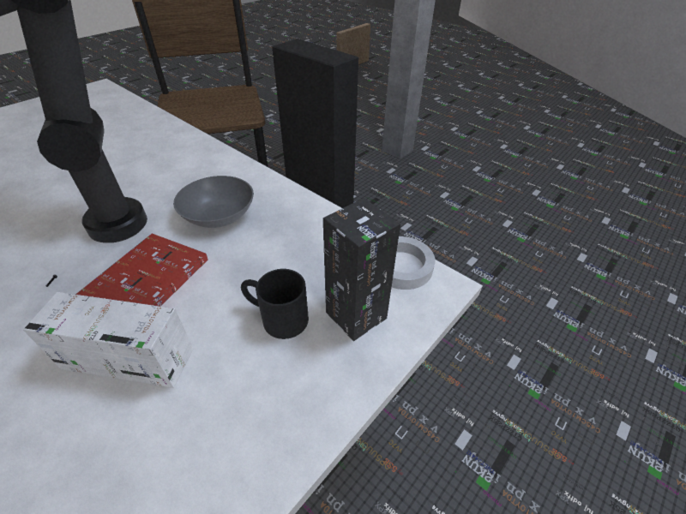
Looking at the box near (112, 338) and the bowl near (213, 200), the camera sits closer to the box.
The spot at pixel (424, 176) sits 216.5 centimeters from the camera.
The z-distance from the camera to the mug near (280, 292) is 61.7 centimeters.
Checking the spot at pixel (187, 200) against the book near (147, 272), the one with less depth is the book near (147, 272).
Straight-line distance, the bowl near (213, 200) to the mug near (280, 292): 32.2 centimeters.
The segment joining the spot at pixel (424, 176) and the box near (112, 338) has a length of 191.9 centimeters.
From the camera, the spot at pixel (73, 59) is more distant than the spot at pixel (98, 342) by 8.5 centimeters.
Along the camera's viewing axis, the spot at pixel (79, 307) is 50.9 centimeters out.
